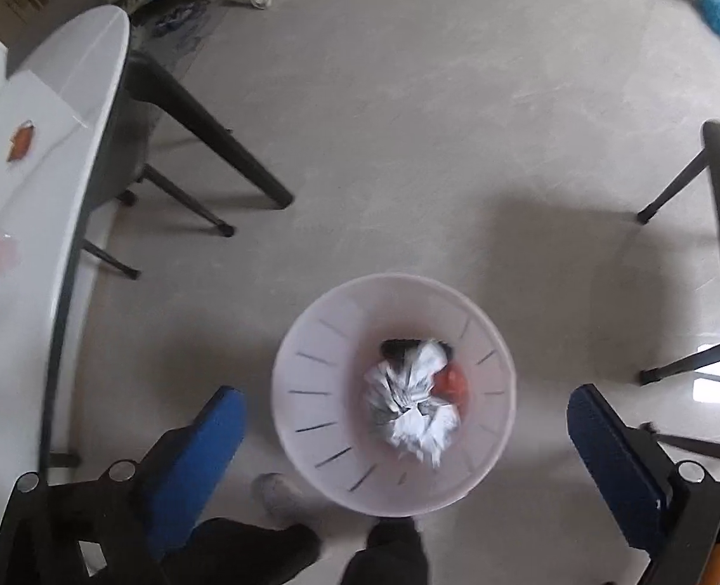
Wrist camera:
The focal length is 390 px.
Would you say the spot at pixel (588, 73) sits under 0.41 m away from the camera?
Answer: No
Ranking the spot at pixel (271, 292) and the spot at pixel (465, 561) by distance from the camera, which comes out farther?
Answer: spot at pixel (271, 292)
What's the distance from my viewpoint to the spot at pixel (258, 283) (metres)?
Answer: 1.041
